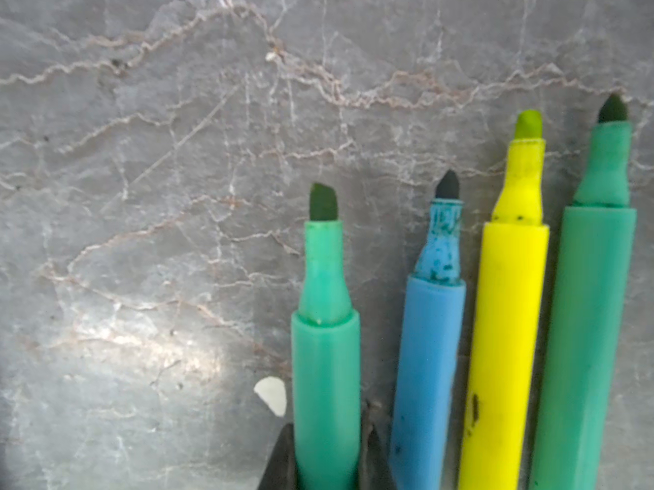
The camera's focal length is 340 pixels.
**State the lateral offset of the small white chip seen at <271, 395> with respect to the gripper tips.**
Left: 1.5 cm.

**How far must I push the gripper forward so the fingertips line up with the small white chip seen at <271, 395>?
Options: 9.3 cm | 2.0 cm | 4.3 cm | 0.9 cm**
0.9 cm

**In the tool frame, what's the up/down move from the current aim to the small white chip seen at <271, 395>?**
Up: 0.8 cm.

